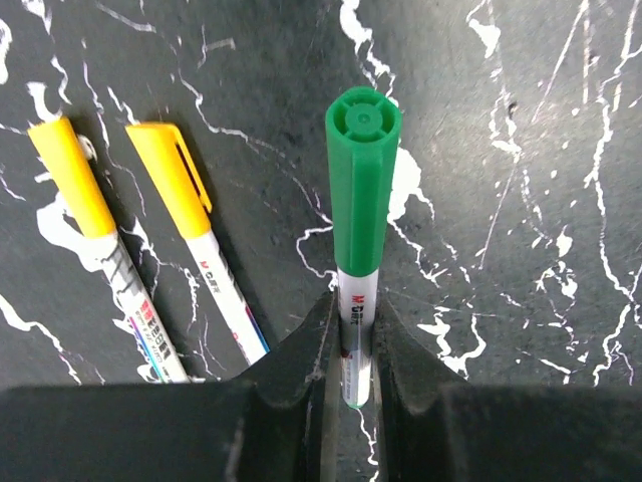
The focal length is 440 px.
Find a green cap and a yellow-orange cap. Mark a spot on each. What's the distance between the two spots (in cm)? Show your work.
Green cap: at (362, 181), depth ≈ 7.2 cm
Yellow-orange cap: at (71, 176), depth ≈ 14.4 cm
Difference across the image ≈ 9.8 cm
Depth difference = 14.4 - 7.2 = 7.2 cm
Distance = sqrt(difference across the image^2 + depth difference^2) = sqrt(9.8^2 + 7.2^2) = 12.2 cm
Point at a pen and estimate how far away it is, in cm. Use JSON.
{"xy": [357, 316], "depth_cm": 11.3}
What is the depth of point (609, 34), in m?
0.128
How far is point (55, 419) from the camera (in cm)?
3.2
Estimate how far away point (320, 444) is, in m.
0.063
